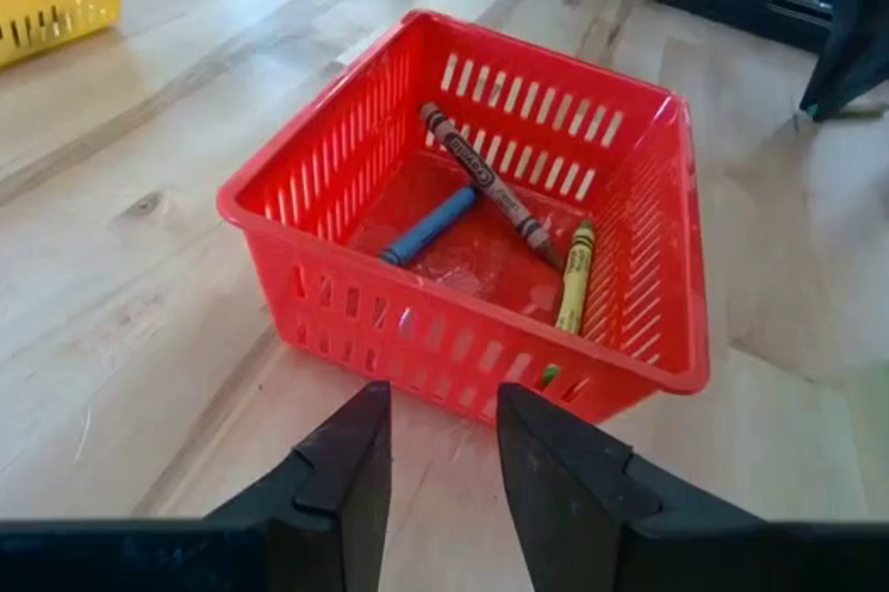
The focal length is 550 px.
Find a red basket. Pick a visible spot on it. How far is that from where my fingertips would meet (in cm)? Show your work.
Where the fingertips would meet: at (447, 406), depth ≈ 11.0 cm
Red basket: at (438, 328), depth ≈ 12.5 cm
Forward = object depth - fingertip depth = 12.5 - 11.0 = 1.5 cm
Right of the fingertips ≈ -0.1 cm
Down from the fingertips ≈ -1.5 cm
Total distance = sqrt(forward^2 + right^2 + down^2) = sqrt(1.5^2 + (-0.1)^2 + (-1.5)^2) = 2.1 cm
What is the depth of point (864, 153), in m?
0.348
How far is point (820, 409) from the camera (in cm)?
19.2
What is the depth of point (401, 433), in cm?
15.6
